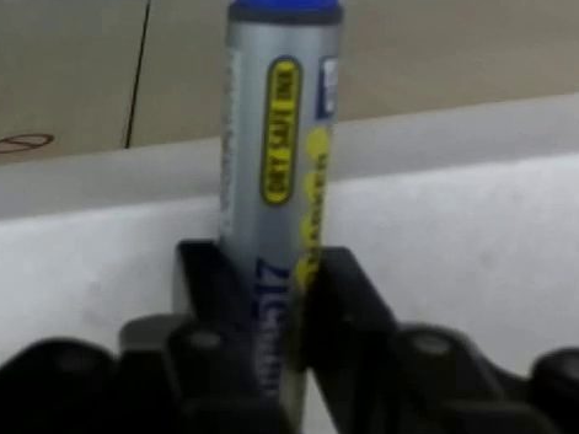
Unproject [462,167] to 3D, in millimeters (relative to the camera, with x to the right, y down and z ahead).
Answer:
(32, -9, 182)

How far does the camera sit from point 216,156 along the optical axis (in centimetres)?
20.1

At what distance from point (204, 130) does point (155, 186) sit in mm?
93

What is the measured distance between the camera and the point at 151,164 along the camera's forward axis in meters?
0.199

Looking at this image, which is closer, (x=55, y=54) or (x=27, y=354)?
(x=27, y=354)

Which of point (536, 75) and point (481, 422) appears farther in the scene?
point (536, 75)

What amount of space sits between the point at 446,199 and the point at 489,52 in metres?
0.176

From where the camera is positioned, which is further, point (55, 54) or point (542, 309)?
point (55, 54)

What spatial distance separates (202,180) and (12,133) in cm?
14.1

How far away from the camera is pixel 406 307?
189 mm

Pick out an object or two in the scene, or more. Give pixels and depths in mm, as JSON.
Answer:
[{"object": "marker", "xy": [274, 166], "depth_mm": 153}]

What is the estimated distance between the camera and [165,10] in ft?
2.006

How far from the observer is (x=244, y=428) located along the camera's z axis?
101mm

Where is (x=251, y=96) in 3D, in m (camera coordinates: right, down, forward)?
(-0.007, -0.020, 0.151)

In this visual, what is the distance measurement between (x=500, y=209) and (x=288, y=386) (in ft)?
0.177

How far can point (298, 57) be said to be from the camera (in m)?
0.147

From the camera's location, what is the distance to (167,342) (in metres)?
0.128

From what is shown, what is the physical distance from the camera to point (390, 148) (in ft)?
0.643
